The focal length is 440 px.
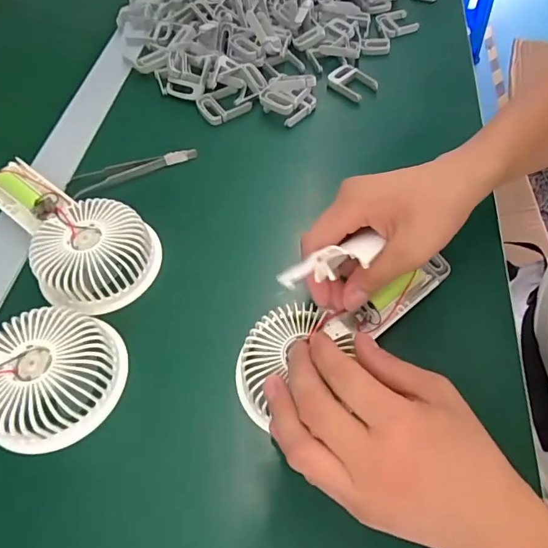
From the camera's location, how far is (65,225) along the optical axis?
345mm

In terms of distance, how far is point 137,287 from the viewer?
1.165 feet

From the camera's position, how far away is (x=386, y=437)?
22.3cm

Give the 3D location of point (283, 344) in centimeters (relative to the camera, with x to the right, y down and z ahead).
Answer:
(0.8, 4.6, 29.8)

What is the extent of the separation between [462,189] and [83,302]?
0.929 ft

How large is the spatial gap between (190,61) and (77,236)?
25.4 centimetres

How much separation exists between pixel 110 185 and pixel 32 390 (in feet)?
0.608

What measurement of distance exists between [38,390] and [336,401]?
0.597ft

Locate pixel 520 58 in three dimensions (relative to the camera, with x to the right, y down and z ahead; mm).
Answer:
(621, -541, 984)

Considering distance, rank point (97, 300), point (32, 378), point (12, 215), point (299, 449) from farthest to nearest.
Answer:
point (12, 215) > point (97, 300) > point (32, 378) > point (299, 449)

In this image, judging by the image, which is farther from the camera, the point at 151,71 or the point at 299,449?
the point at 151,71

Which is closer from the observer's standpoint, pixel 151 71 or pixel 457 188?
pixel 457 188

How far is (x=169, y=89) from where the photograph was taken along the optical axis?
46.5cm

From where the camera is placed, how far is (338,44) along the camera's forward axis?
1.609ft

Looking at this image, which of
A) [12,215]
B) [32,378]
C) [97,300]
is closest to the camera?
[32,378]

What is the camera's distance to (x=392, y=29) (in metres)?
0.525

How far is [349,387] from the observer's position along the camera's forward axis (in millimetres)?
246

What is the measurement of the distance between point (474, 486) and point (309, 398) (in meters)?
0.097

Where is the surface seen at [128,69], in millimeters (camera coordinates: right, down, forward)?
(-160, -229, 493)

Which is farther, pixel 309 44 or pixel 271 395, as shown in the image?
pixel 309 44

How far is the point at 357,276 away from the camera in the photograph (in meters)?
0.293

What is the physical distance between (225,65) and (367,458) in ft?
1.324

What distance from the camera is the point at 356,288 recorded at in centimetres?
29.6
